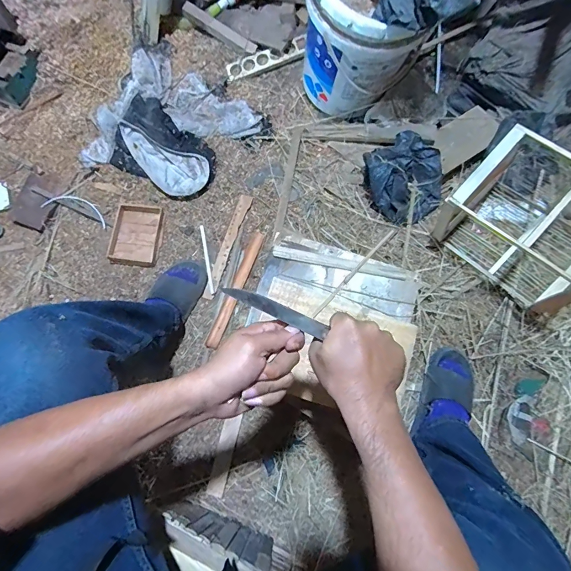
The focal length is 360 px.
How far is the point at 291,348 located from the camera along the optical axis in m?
0.381

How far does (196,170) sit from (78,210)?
34.9 cm

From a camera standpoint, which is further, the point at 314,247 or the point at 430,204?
the point at 430,204

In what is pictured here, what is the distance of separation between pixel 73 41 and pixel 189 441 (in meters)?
1.158

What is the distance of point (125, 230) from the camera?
986mm

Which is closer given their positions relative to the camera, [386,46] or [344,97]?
[386,46]

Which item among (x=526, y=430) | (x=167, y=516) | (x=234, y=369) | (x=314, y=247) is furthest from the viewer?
(x=526, y=430)

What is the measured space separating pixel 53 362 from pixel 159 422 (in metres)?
0.150

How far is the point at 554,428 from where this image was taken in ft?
2.652

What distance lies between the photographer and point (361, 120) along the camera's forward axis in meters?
1.076

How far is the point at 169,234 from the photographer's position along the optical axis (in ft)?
3.302

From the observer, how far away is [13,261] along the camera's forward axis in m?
0.980

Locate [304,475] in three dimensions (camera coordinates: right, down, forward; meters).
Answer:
(0.041, 0.407, 0.773)

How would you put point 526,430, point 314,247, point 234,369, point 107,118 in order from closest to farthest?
1. point 234,369
2. point 314,247
3. point 526,430
4. point 107,118

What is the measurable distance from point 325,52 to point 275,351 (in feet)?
2.706

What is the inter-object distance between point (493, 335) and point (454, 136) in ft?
1.818

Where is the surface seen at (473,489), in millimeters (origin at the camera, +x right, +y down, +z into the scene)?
(256, 278, 492)

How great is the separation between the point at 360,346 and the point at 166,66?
1.080 meters

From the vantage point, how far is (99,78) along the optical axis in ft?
3.474

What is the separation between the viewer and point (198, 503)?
76.8 cm

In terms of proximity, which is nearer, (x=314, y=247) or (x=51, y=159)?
(x=314, y=247)

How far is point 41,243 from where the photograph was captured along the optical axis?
0.978 meters

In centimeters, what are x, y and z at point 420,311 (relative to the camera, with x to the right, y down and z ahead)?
(33.4, 6.4, 89.7)
